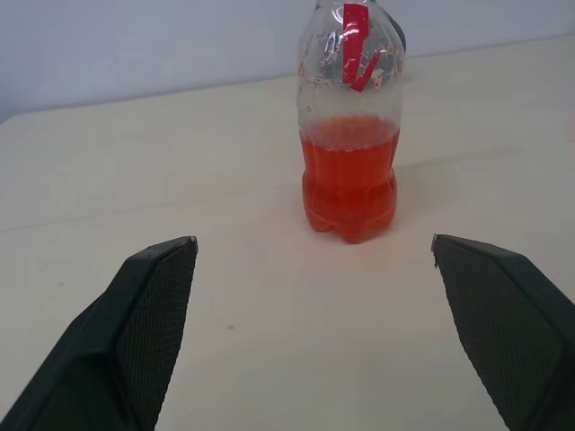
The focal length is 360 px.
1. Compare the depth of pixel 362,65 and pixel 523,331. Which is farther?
pixel 362,65
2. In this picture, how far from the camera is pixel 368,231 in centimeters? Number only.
22.9
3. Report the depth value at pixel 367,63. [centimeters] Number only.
17.1
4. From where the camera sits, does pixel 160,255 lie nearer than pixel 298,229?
Yes.
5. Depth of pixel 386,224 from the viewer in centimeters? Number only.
23.6
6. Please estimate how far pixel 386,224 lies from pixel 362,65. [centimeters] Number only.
10.6
